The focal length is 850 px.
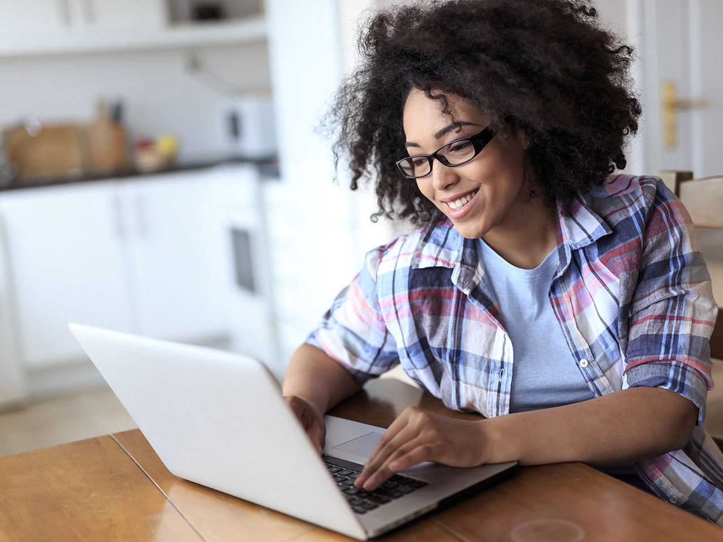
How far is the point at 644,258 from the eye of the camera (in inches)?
47.1

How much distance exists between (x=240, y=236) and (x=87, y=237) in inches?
27.2

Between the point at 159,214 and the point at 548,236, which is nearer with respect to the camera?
the point at 548,236

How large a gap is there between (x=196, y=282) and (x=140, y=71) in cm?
124

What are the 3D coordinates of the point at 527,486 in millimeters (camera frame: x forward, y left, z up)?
(917, -180, -233)

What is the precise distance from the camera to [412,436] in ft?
3.09

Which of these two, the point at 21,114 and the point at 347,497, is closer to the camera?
the point at 347,497

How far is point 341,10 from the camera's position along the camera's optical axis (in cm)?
280

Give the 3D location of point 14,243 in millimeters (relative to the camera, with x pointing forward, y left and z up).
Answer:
(3715, 1519, 122)

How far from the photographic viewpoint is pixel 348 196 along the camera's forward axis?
3020 mm

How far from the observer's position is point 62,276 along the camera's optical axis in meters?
3.86

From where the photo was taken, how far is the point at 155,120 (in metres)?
4.63

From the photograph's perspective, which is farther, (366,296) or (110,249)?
(110,249)

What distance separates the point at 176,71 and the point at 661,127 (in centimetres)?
276

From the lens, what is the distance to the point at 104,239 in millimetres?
3904

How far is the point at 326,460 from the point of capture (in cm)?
102

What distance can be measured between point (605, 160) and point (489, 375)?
14.6 inches

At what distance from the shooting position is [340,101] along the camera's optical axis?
57.9 inches

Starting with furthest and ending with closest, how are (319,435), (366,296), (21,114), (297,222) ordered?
1. (21,114)
2. (297,222)
3. (366,296)
4. (319,435)

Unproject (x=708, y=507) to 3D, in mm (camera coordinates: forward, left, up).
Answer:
(1141, -466, -318)

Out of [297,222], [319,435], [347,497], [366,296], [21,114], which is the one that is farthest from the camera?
[21,114]

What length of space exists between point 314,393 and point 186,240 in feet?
9.76

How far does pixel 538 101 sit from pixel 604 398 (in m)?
0.39
